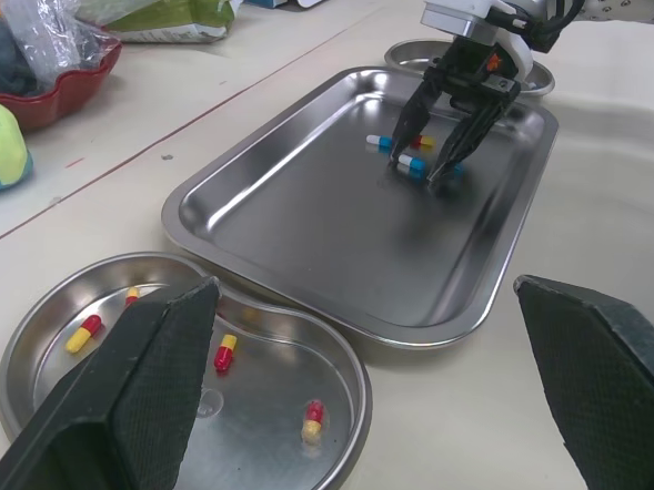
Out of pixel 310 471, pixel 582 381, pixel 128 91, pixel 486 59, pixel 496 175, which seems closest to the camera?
pixel 582 381

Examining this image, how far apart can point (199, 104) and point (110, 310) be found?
0.837 feet

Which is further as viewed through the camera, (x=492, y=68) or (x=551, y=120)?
(x=551, y=120)

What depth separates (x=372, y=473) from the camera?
0.180 metres

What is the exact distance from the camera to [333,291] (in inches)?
10.12

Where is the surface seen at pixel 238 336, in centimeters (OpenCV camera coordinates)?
(-4.7, 4.9, 23.2)

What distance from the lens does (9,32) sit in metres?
0.360

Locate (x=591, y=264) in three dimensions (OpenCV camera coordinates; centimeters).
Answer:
(16.8, 1.2, 27.3)

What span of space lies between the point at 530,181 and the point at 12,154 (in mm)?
360

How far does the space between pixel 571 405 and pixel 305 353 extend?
158 mm

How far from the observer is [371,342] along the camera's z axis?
0.753ft

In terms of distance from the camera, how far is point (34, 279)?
0.257 meters

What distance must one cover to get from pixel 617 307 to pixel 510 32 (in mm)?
286

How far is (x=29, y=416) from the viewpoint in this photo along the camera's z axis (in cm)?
18.5

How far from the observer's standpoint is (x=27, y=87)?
36.9cm

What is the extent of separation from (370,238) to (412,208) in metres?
0.046

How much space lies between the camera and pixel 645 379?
0.060m

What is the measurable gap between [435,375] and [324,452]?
6.6 cm

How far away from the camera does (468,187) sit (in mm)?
336

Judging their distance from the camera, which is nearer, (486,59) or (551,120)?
(486,59)

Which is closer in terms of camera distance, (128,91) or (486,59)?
(486,59)

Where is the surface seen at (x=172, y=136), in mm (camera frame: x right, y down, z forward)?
(-135, -94, 382)

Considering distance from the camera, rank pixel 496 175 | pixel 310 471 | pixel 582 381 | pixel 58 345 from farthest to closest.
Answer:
pixel 496 175 → pixel 58 345 → pixel 310 471 → pixel 582 381
